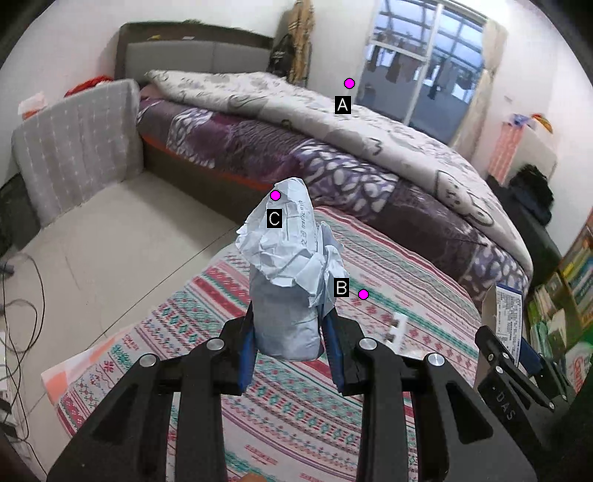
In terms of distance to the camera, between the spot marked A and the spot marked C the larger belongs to the spot marked A.
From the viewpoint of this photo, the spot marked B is 13.9 in away.
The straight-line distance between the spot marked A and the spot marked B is 101.0 in.
